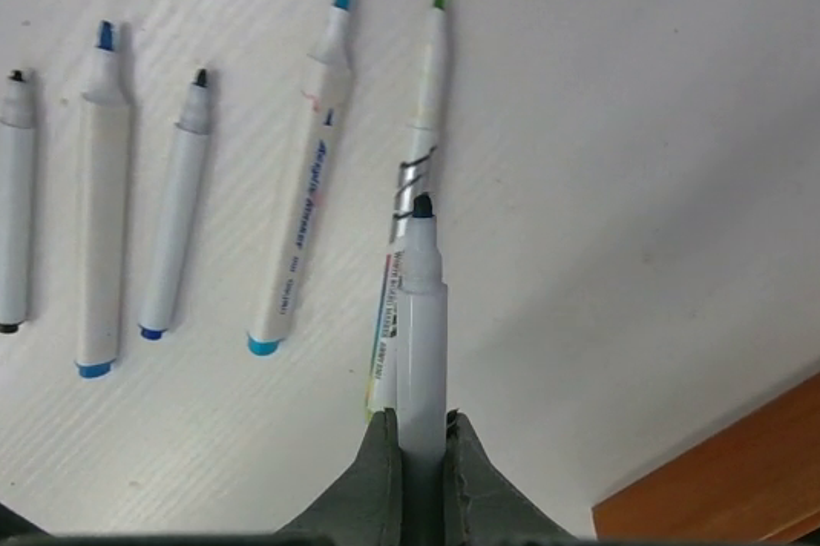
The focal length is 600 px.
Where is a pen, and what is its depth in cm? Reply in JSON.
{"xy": [192, 137], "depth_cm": 16.9}
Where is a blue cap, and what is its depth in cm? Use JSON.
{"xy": [259, 347], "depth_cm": 19.3}
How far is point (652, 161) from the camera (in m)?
0.171
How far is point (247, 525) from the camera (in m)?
0.244
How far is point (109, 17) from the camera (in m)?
0.161
